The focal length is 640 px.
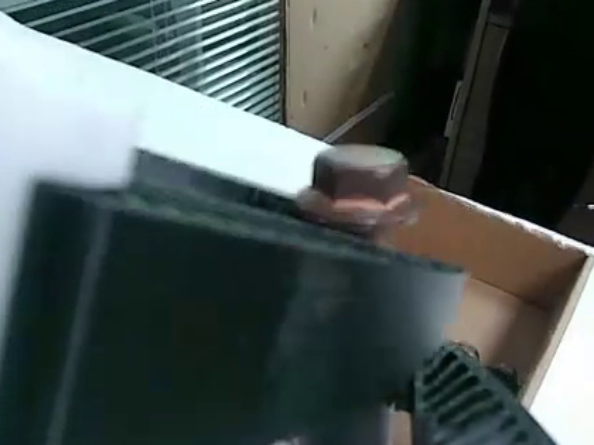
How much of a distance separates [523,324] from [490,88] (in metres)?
0.835

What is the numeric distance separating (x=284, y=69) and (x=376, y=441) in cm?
111.5

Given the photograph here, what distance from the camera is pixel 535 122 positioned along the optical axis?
0.882 metres

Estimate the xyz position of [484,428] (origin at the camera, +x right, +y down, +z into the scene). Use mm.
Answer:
(28, 32, 94)

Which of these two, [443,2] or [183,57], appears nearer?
[183,57]

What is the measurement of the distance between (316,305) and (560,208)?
989mm

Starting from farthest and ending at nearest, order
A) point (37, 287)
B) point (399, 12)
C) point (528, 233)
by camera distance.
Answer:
point (399, 12), point (528, 233), point (37, 287)

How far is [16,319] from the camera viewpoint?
56 millimetres

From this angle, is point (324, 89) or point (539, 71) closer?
point (539, 71)

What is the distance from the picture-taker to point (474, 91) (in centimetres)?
114.2

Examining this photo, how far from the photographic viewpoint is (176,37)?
1.043 m

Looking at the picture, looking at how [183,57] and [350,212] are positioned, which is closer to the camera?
[350,212]

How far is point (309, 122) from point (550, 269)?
1.004 meters

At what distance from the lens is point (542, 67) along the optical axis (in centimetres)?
83.0

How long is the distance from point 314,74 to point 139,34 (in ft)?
1.287

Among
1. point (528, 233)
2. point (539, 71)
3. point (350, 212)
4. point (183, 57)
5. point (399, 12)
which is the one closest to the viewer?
point (350, 212)

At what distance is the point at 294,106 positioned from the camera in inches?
49.65

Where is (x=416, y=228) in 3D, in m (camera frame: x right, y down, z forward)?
(0.078, 0.004, 0.409)

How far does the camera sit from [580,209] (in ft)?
3.764

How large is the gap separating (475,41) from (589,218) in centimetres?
38.8

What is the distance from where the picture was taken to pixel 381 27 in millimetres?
1464

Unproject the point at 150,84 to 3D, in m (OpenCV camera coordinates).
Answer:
(-0.130, -0.125, 0.595)

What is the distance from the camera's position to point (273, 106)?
1237mm
